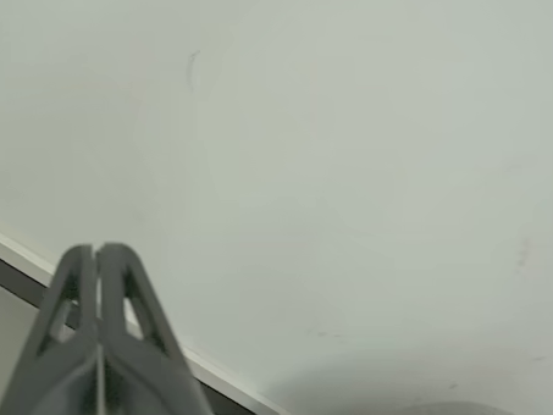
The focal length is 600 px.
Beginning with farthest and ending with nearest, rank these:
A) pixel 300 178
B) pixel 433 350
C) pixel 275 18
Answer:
pixel 433 350 → pixel 300 178 → pixel 275 18

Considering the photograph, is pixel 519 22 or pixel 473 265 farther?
pixel 473 265

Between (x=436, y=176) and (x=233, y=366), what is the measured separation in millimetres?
362

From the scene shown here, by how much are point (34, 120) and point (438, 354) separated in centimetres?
59.2

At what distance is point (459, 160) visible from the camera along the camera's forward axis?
68.9cm

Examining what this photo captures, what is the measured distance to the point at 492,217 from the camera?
0.737 m

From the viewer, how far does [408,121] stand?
0.655 m

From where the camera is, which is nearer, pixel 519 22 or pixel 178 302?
pixel 519 22

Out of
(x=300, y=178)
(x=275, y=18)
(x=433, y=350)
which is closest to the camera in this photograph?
(x=275, y=18)

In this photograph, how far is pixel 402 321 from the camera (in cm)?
81.5

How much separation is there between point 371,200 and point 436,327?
0.220m

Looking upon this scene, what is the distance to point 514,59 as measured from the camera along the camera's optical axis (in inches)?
24.89

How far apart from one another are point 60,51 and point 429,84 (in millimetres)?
355

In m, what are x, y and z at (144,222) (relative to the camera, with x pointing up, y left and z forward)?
(-0.017, 0.149, 0.684)

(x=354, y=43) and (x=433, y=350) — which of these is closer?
(x=354, y=43)

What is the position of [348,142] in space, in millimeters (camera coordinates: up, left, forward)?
(67, -69, 658)

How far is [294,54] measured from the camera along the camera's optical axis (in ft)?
1.959

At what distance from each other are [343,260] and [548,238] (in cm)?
21.4

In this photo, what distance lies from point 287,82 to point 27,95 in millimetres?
261

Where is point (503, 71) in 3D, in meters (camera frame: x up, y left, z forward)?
(0.126, -0.202, 0.638)

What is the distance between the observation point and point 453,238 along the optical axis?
74.7cm

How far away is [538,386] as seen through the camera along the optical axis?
90.6cm

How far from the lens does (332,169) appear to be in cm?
67.5
